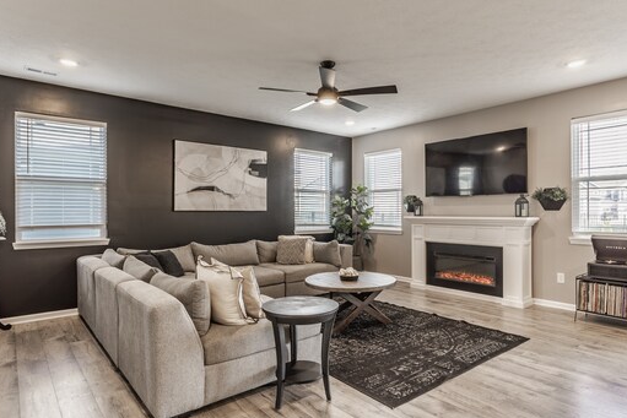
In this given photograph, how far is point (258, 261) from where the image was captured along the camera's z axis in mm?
5664

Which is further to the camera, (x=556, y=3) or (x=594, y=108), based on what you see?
(x=594, y=108)

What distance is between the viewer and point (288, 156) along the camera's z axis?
6.64 m

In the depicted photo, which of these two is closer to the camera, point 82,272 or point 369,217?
point 82,272

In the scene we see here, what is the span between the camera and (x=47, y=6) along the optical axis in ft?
9.23

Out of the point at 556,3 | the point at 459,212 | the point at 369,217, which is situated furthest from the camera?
the point at 369,217

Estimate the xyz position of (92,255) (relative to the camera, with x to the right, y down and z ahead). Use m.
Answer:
(-2.64, 0.56, 4.75)

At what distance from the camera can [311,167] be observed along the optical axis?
274 inches

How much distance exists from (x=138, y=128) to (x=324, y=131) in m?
3.16

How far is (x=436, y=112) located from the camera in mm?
5684

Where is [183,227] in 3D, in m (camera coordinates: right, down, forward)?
(-1.81, 0.26, 5.50)

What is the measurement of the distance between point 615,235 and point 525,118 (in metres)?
1.81

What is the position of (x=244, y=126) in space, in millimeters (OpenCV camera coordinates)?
(-1063, -1276, 6118)

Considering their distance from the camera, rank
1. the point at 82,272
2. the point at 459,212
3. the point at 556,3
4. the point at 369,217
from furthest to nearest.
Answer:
the point at 369,217
the point at 459,212
the point at 82,272
the point at 556,3

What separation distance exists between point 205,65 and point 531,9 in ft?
9.40

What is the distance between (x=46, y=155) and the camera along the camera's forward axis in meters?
4.53

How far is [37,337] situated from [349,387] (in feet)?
10.3

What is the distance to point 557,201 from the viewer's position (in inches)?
183

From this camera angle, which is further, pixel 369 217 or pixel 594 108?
pixel 369 217

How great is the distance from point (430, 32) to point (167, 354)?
3017 millimetres

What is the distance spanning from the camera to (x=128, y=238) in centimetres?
502

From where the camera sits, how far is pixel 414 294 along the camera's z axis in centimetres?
563

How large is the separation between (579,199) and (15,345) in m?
6.17
